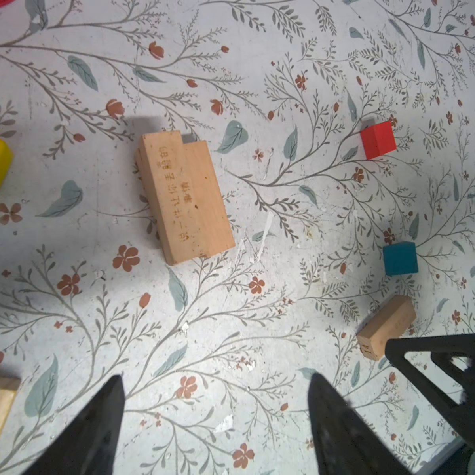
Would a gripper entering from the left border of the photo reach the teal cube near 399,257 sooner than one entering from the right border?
no
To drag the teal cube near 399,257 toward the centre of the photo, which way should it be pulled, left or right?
left
